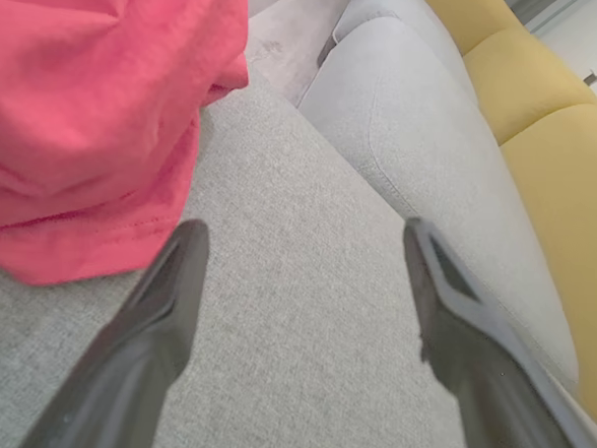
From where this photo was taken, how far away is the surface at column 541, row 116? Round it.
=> 165 centimetres or so.
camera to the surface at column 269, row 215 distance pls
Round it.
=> It's 29 centimetres away.
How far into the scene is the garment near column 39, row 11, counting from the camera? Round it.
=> The depth is 12 centimetres.
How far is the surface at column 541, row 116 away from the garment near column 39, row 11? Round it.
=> That's roughly 180 centimetres.
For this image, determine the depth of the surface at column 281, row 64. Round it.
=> Approximately 152 centimetres.
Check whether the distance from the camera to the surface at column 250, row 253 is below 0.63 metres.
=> yes
